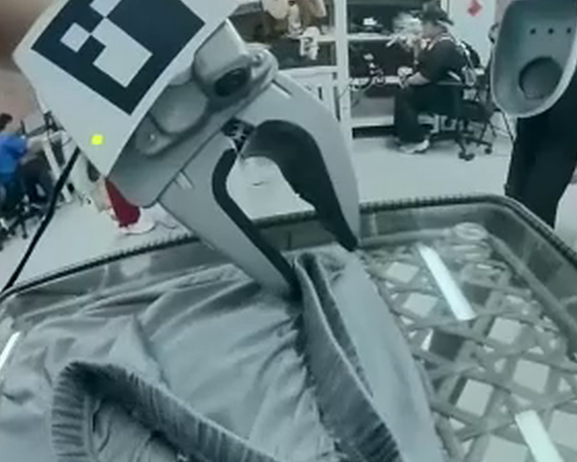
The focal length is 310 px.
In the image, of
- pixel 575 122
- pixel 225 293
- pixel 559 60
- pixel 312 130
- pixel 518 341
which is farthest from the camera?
pixel 575 122

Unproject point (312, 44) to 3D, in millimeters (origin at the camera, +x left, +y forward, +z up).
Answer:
(-80, 1962, 1179)

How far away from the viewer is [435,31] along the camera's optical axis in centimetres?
238.1

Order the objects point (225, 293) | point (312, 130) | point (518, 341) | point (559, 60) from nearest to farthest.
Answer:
1. point (518, 341)
2. point (312, 130)
3. point (225, 293)
4. point (559, 60)

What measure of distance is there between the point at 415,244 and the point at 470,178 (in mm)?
2278

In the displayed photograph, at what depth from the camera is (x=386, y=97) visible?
11.122ft

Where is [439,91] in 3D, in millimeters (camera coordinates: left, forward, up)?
(-1206, 2485, 1281)

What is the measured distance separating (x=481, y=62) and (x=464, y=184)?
1363mm

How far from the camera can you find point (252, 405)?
5.36 inches

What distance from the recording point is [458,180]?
210.5cm

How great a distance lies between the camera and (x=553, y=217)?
3.102 feet

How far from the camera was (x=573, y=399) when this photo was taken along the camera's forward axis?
91 millimetres

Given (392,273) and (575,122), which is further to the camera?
(575,122)

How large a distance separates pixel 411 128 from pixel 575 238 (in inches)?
77.05

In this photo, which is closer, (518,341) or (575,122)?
(518,341)

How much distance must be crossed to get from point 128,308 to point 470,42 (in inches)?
148.74

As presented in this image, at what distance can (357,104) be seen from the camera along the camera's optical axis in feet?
11.28

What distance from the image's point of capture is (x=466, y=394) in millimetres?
117

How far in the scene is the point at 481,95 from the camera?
2411 mm

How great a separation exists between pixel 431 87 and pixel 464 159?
70.2 centimetres

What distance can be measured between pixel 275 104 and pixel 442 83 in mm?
2844

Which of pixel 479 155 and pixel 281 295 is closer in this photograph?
pixel 281 295

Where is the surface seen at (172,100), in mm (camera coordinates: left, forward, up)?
(59, 161, 64)
